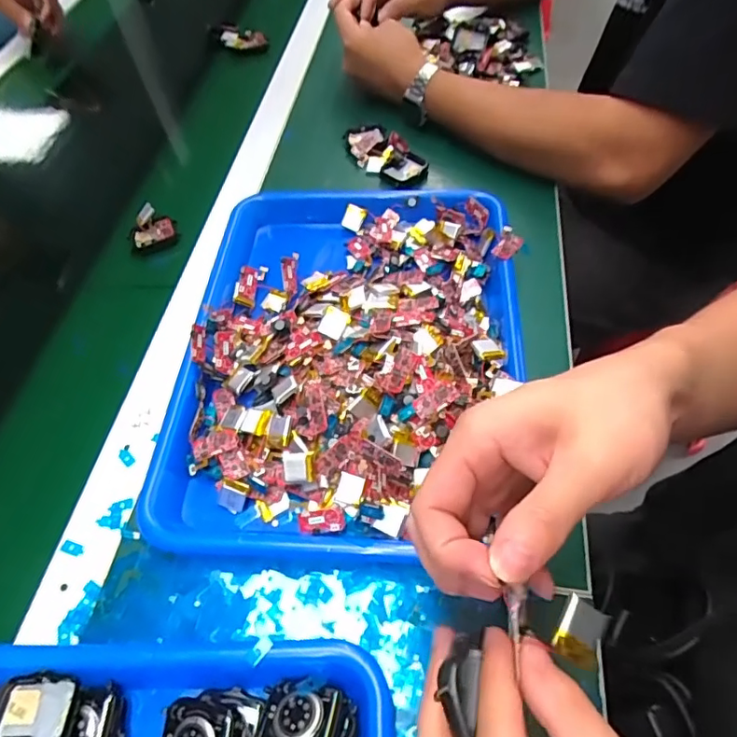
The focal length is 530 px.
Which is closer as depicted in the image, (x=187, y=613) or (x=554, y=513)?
(x=554, y=513)

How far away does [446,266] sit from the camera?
0.449 m

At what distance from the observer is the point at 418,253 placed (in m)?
0.463

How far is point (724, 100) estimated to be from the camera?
1.423ft

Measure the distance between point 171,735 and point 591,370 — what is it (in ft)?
0.908

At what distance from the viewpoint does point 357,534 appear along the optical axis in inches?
12.97

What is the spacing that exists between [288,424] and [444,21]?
24.62 inches

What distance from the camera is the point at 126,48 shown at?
106.6 cm

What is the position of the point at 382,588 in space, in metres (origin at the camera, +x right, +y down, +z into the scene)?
(0.008, 0.133, 0.323)

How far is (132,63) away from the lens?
3.557 ft

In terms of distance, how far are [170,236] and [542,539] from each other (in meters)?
0.448

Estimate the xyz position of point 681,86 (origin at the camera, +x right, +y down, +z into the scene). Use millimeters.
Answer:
(255, -230, 433)

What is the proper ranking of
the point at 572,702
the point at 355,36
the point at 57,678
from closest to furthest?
the point at 572,702, the point at 57,678, the point at 355,36

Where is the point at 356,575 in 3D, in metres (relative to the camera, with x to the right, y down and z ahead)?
(-0.007, 0.127, 0.327)

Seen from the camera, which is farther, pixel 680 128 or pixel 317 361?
pixel 680 128

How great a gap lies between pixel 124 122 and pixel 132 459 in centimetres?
108.1

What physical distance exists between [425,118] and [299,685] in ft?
1.738

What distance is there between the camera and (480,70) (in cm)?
64.9

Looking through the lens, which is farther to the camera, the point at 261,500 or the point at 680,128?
the point at 680,128

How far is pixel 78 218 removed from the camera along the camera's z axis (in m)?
1.367

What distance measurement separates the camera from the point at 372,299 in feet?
1.367

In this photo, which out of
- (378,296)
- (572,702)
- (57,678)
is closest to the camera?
(572,702)

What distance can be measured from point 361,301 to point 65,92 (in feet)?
2.251
